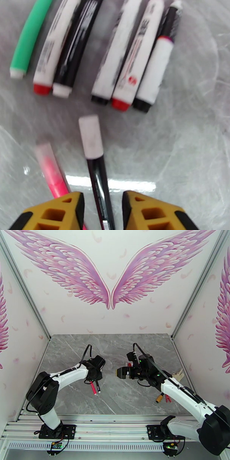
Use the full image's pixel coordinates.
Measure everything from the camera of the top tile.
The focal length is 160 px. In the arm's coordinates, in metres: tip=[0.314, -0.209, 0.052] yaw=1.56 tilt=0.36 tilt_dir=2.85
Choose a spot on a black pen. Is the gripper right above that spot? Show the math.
Black pen: at (99, 177)
Where the gripper would land: (103, 174)
Error right in the image ≈ -0.003 m
Error up in the image ≈ -0.004 m
Image right, in the arm's axes = (cos(yaw), sin(yaw)) = (cos(1.56), sin(1.56)) = (0.011, 1.000)
Image up, in the arm's axes = (-sin(yaw), cos(yaw)) = (-1.000, 0.011)
Move = error right · image right + error up · image up = -0.003 · (0.011, 1.000) + (-0.004) · (-1.000, 0.011) = (0.004, -0.003) m
Goal = tip + move = (0.314, -0.209) + (0.004, -0.003) = (0.318, -0.212) m
Distance to move = √(0.004² + (-0.003)²) = 0.005 m
Lined up (within 0.02 m)? 0.005 < 0.02, so yes
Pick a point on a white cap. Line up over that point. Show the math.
White cap: at (90, 136)
Where the gripper would land: (103, 174)
Error right in the image ≈ -0.009 m
Error up in the image ≈ 0.031 m
Image right, in the arm's axes = (cos(yaw), sin(yaw)) = (cos(1.56), sin(1.56)) = (0.011, 1.000)
Image up, in the arm's axes = (-sin(yaw), cos(yaw)) = (-1.000, 0.011)
Move = error right · image right + error up · image up = -0.009 · (0.011, 1.000) + 0.031 · (-1.000, 0.011) = (-0.031, -0.009) m
Goal = tip + move = (0.314, -0.209) + (-0.031, -0.009) = (0.283, -0.218) m
Distance to move = √((-0.031)² + (-0.009)²) = 0.032 m
Lined up to begin with (within 0.02 m)? 0.032 ≥ 0.02, so no
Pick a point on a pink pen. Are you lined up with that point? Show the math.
Pink pen: at (53, 170)
Where the gripper would land: (103, 174)
Error right in the image ≈ -0.041 m
Error up in the image ≈ 0.002 m
Image right, in the arm's axes = (cos(yaw), sin(yaw)) = (cos(1.56), sin(1.56)) = (0.011, 1.000)
Image up, in the arm's axes = (-sin(yaw), cos(yaw)) = (-1.000, 0.011)
Move = error right · image right + error up · image up = -0.041 · (0.011, 1.000) + 0.002 · (-1.000, 0.011) = (-0.002, -0.041) m
Goal = tip + move = (0.314, -0.209) + (-0.002, -0.041) = (0.312, -0.250) m
Distance to move = √((-0.002)² + (-0.041)²) = 0.041 m
Lined up (within 0.02 m)? 0.041 ≥ 0.02, so no
